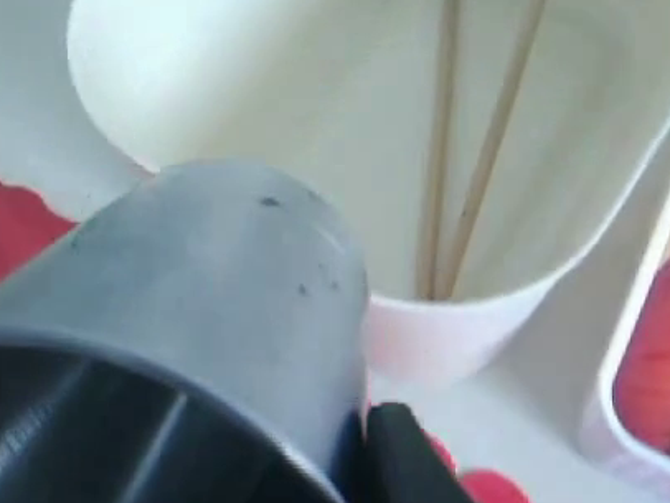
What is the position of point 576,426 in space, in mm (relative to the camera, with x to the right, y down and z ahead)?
(97, 70, 329)

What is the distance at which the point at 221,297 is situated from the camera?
0.341 ft

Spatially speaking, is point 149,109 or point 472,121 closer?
point 149,109

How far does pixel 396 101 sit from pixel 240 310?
0.306 metres

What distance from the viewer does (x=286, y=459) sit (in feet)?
0.300

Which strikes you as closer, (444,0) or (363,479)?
(363,479)

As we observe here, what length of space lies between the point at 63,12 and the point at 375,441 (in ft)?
1.270

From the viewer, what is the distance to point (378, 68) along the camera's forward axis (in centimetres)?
40.2

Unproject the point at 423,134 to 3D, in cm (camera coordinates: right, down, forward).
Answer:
(4.2, -5.6, 38.7)

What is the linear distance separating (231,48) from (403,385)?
161mm

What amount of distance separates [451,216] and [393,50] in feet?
0.311

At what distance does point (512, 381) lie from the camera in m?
0.344

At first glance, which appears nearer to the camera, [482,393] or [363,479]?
[363,479]

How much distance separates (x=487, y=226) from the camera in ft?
1.206

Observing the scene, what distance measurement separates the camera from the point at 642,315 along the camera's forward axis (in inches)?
11.30

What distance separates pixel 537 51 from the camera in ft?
1.310

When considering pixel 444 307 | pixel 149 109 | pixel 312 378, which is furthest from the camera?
pixel 149 109

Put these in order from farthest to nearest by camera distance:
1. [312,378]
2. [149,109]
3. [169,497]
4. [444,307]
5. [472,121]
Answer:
[472,121] → [149,109] → [444,307] → [169,497] → [312,378]

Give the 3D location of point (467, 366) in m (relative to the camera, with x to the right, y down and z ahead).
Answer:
(0.052, 0.045, 0.318)

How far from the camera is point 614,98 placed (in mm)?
386

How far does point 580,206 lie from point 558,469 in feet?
0.381

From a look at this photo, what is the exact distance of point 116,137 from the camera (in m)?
0.246

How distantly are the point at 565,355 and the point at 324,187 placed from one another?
132mm
